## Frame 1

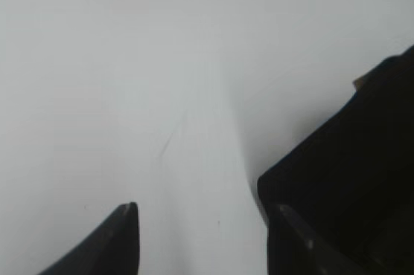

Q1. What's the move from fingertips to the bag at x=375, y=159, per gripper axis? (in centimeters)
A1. 8.0cm to the right, 0.2cm up, 5.7cm forward

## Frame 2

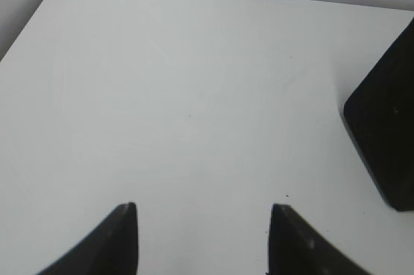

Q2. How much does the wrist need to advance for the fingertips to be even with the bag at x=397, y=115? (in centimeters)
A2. 26.4cm

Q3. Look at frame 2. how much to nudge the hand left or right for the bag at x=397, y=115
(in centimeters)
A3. 20.3cm to the right

